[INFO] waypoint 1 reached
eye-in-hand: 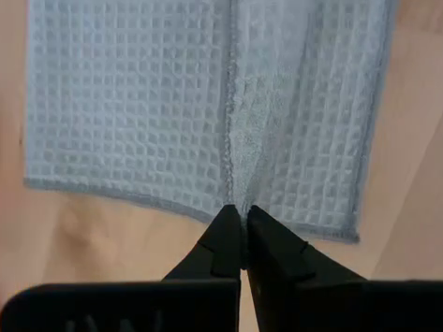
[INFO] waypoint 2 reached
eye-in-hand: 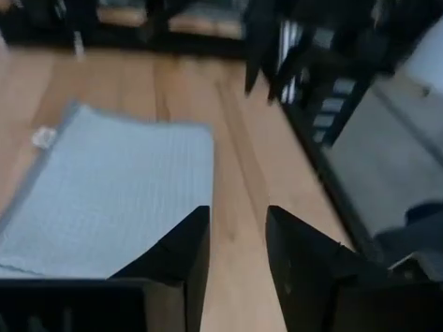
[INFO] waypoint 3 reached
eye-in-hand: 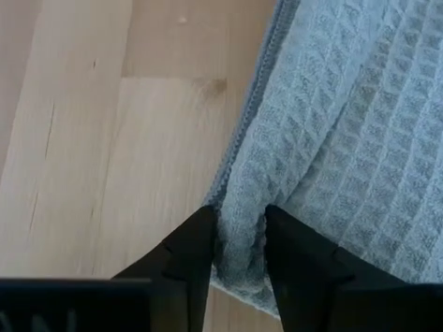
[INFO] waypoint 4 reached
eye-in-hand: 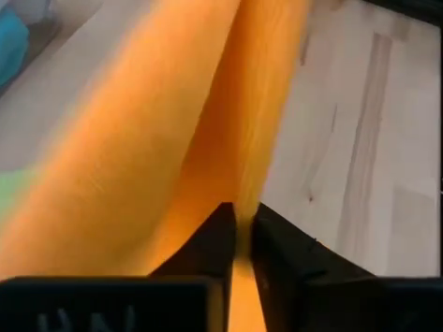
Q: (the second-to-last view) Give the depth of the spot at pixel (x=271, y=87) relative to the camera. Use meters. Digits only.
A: 0.105
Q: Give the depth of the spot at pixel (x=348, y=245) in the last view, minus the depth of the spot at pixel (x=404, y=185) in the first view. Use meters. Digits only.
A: 0.105
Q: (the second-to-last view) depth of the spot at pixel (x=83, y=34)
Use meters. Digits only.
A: 0.125
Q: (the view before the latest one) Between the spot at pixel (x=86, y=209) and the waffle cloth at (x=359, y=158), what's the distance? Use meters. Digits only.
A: 0.100
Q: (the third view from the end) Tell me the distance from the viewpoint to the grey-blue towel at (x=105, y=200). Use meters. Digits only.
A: 0.284
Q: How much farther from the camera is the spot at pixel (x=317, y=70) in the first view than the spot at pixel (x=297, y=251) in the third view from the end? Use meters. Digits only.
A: 0.071
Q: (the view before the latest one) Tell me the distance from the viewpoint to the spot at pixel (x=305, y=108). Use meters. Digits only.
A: 0.104
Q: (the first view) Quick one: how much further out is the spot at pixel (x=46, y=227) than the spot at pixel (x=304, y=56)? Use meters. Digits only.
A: 0.041
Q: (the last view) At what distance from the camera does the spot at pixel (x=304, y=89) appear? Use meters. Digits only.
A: 0.346
